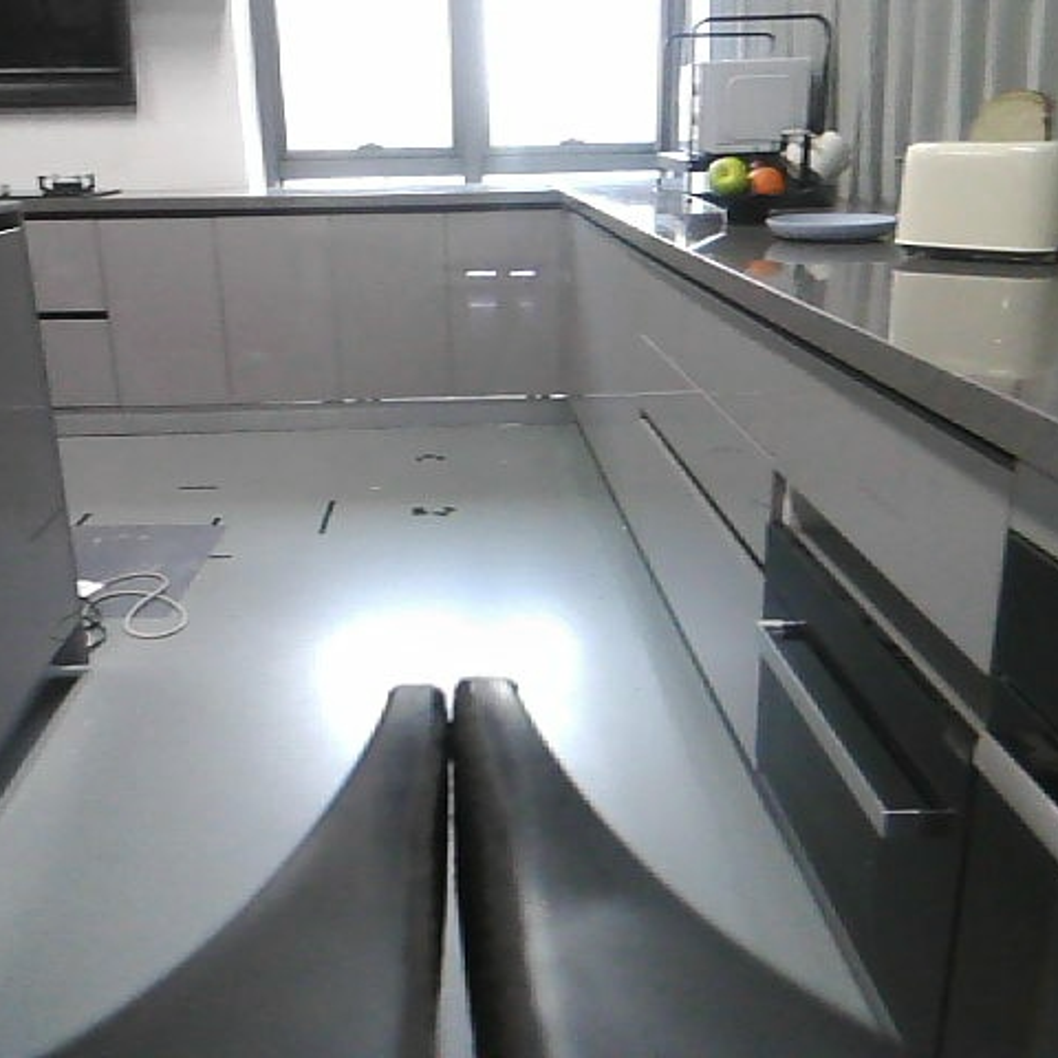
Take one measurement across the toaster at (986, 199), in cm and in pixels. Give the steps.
Real span ≈ 15.1 cm
Endpoints: (986, 142), (986, 254)
Span in the image = 254 − 142 = 112 px
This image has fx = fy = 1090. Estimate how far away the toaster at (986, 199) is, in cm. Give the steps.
Distance = focal length × real span / span in the image = 1090 × 15.1 / 112 = 147.0 cm
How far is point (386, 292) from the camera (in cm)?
381.5
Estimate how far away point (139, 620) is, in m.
2.427
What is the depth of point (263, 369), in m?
3.882
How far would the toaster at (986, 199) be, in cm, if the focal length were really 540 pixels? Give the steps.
Distance = focal length × real span / span in the image = 540 × 15.1 / 112 = 72.8 cm
